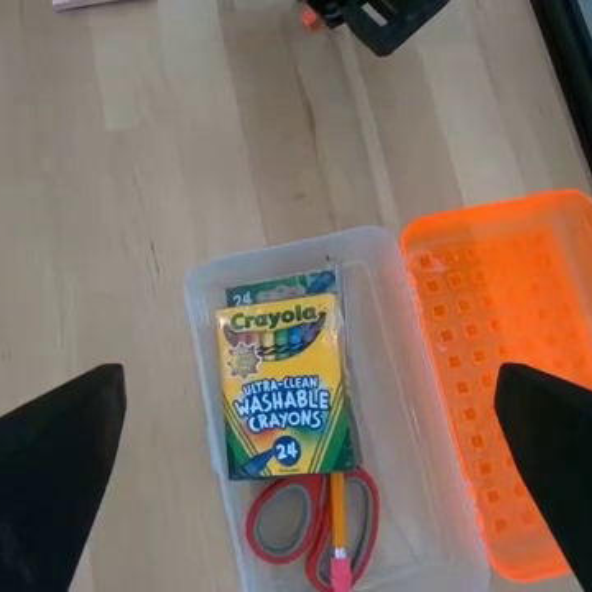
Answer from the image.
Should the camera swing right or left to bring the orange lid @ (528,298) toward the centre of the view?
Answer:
Right.
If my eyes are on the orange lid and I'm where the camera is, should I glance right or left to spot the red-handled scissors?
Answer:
Left.
